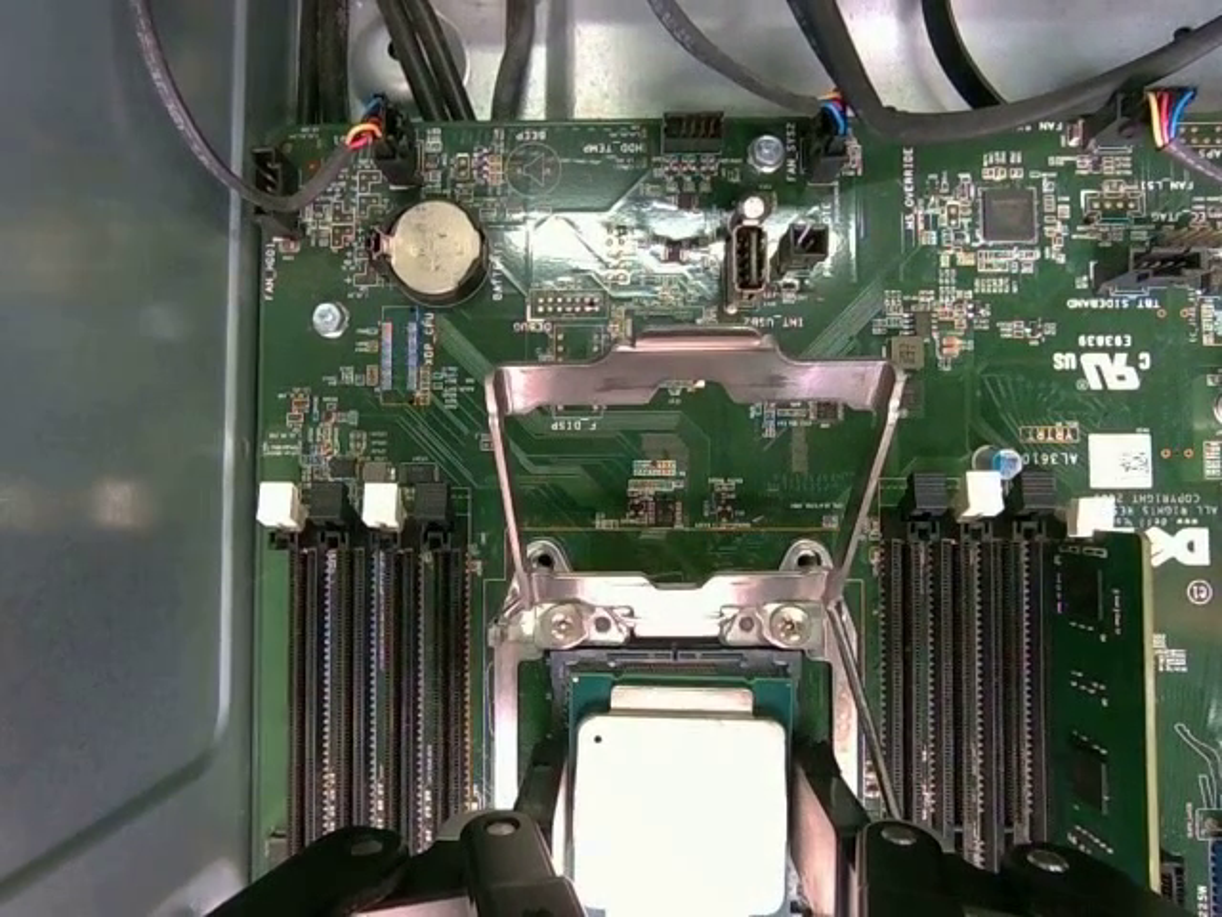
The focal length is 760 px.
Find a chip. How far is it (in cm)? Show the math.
Position in the image: (1007, 209)
Endpoints: (982, 215), (1035, 215)
Size in pixels = 1035 - 982 = 53 px
Physical size ~ 1.1 cm
Distance from the camera = focal length * physical size / size in pixels = 760 * 1.1 / 53 = 15.8 cm
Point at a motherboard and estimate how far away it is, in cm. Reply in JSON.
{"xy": [1033, 272], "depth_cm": 16.0}
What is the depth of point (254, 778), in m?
0.160
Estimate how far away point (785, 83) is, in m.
0.177
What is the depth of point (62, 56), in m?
0.110
